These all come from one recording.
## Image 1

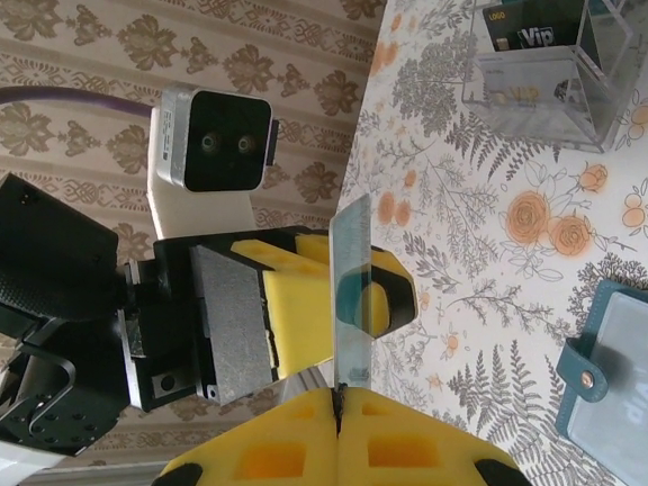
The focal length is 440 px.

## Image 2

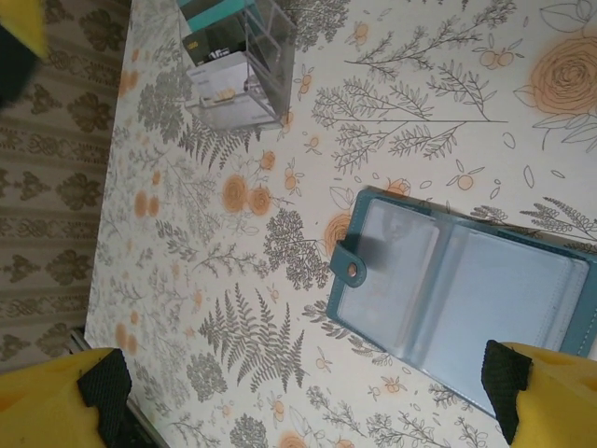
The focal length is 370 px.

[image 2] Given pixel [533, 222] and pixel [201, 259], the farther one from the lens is pixel [201, 259].
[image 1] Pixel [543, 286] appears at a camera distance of 31 cm.
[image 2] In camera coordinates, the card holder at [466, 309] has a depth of 22 cm.
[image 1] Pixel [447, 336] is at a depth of 40 cm.
